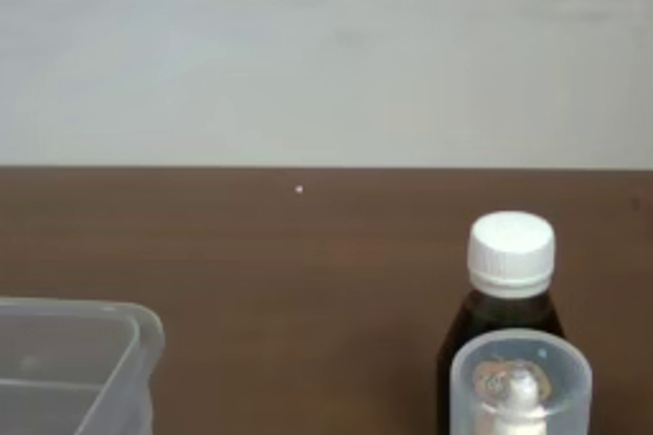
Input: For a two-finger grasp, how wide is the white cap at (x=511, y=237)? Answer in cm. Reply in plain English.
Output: A gripper closing on the white cap at (x=511, y=237) needs an opening of about 2.9 cm.
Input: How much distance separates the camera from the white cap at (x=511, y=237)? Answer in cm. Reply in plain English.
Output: The camera is separated from the white cap at (x=511, y=237) by 29.0 cm.
